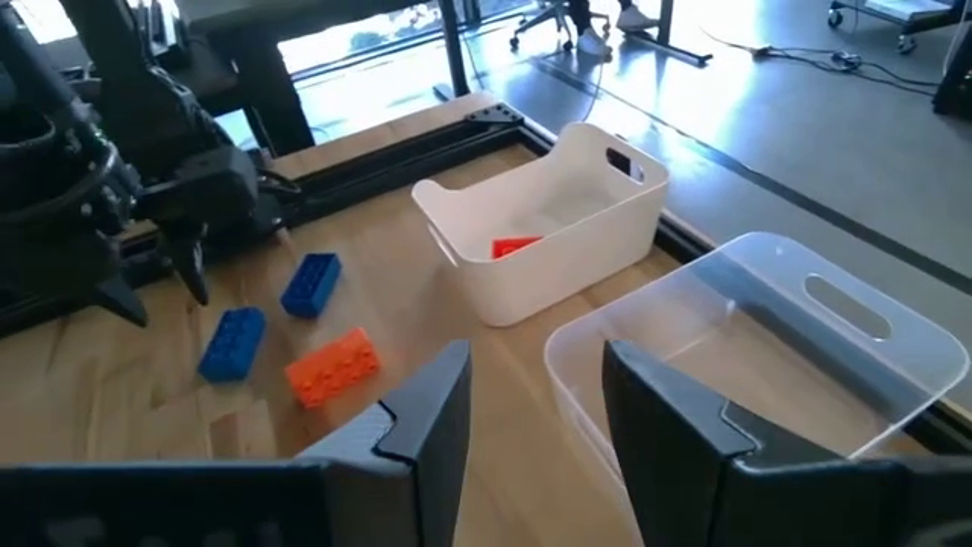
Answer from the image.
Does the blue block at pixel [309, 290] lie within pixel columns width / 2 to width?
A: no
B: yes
A
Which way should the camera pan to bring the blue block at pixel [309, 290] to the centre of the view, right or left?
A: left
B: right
A
